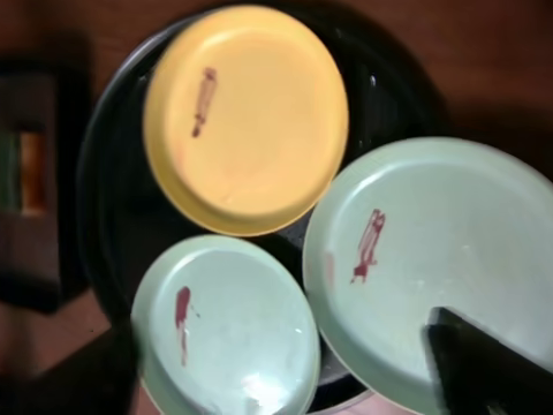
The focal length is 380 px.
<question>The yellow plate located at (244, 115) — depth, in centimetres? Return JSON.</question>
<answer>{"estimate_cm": 32.9}</answer>
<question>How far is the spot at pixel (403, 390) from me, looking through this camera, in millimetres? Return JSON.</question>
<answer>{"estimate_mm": 278}</answer>
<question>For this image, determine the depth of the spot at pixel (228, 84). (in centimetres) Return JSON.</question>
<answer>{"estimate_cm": 33.1}</answer>
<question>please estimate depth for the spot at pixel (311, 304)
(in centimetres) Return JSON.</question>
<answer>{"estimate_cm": 30.1}</answer>
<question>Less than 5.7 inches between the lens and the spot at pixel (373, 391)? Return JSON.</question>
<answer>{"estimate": false}</answer>
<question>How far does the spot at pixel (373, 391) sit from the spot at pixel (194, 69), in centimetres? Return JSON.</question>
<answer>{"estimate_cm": 30.3}</answer>
